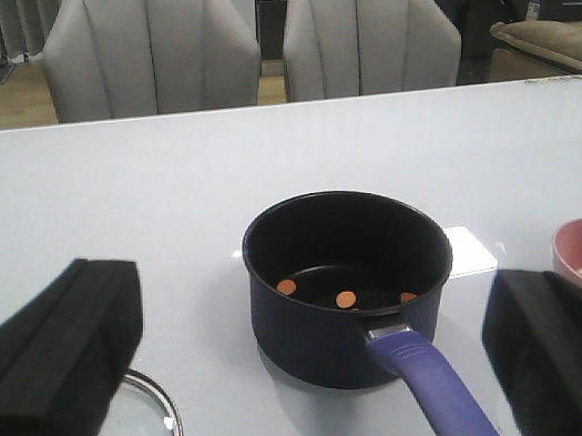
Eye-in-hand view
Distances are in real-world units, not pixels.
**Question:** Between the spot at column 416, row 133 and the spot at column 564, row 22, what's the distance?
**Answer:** Just about 129.0 cm.

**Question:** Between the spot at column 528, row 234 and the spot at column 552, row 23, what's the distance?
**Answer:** Just about 147.7 cm.

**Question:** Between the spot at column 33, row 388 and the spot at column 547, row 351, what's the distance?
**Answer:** Just about 7.5 cm.

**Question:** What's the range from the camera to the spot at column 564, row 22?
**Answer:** Roughly 177.8 cm from the viewpoint.

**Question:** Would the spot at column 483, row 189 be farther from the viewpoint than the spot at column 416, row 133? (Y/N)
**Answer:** N

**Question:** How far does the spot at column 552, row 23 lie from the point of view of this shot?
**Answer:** About 177.2 cm from the camera.

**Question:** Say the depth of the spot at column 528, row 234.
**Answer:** It's 60.9 cm away.

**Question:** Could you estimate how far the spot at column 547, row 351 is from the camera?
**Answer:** Looks like 8.5 cm.

